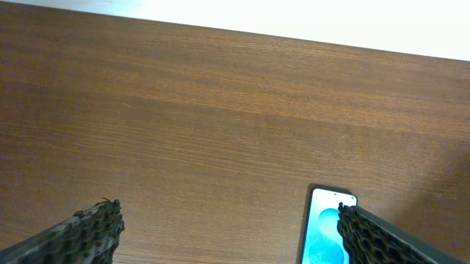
Q1. Euclidean distance, fingertips → the phone?
A1. 14.0 in

